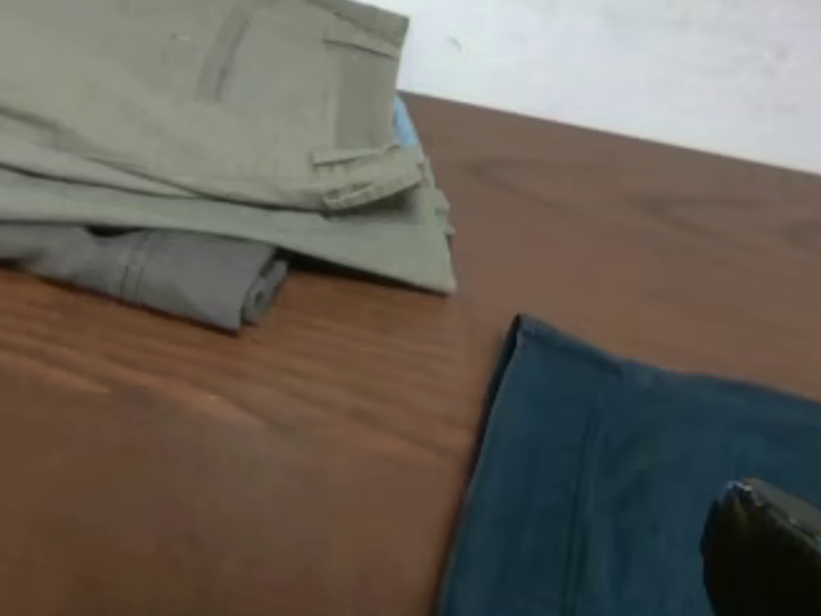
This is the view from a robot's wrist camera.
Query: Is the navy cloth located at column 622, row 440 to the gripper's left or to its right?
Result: right
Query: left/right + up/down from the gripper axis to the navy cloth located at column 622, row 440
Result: right by 123 mm; down by 147 mm
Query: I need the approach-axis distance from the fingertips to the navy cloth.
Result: 192 mm
